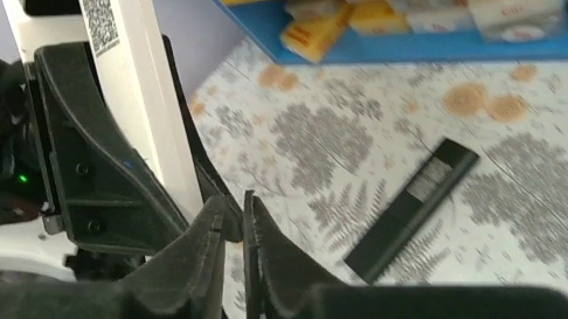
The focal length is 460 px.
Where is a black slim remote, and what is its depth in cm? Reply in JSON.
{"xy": [429, 187], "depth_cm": 41.3}
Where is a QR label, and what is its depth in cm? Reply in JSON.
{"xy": [96, 4], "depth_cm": 20.7}
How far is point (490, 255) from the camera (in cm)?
36.7
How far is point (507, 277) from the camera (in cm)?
35.3
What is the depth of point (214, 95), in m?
0.728
